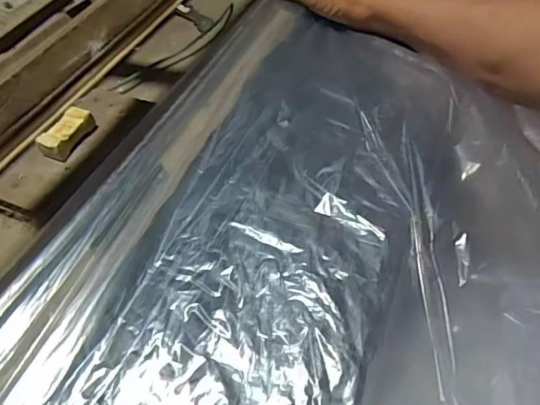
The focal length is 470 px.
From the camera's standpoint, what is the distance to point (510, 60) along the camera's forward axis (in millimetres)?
387

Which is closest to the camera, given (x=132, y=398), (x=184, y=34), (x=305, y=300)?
(x=132, y=398)

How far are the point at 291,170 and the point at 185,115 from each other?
120 millimetres

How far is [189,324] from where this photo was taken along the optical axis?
307 millimetres

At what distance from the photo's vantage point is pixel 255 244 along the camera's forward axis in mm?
340

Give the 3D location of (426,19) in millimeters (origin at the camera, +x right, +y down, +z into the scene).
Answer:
(147, -173, 439)

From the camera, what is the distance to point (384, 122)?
0.430m

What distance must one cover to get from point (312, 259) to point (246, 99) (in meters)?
0.190

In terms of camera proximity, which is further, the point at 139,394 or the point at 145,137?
the point at 145,137

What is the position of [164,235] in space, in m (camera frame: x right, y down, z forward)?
(-0.080, 0.025, 0.355)

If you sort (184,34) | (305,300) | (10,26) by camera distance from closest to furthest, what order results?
(305,300) < (10,26) < (184,34)

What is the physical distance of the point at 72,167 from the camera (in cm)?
38.6

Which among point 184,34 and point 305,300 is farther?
point 184,34

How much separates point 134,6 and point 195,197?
0.154 meters

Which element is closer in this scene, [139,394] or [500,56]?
[139,394]

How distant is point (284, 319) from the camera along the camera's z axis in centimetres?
30.2

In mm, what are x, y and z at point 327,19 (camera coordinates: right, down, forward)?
(64, -203, 516)

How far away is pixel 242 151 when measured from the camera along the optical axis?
0.402m

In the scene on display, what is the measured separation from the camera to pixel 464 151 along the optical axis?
423 millimetres

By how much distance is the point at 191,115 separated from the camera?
441 millimetres

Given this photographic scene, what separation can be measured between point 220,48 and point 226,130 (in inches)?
4.37

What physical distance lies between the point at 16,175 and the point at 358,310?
0.952ft

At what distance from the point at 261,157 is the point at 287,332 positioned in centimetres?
15.8
